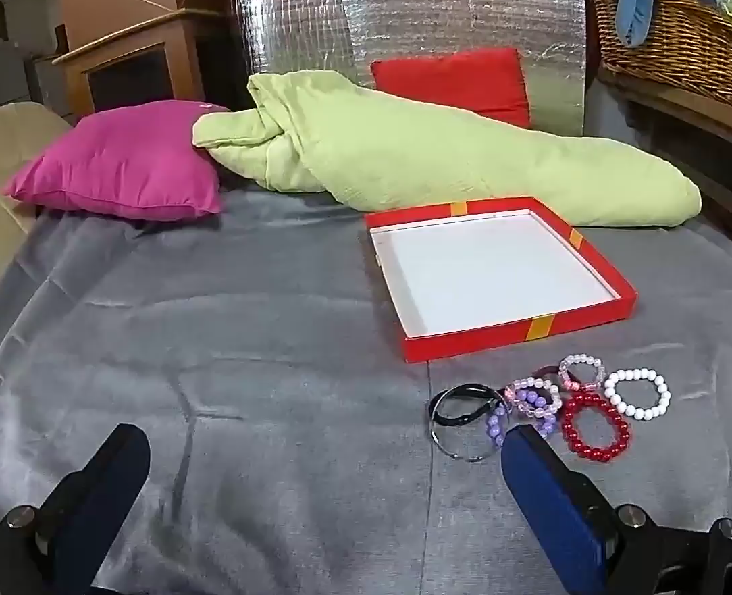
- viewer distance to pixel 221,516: 25.8 centimetres.
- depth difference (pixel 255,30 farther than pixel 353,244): 40.0 centimetres.
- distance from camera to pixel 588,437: 28.8 centimetres.
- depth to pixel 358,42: 100.3 centimetres.
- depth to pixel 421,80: 100.2 centimetres.
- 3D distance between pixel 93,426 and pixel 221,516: 17.3 centimetres.
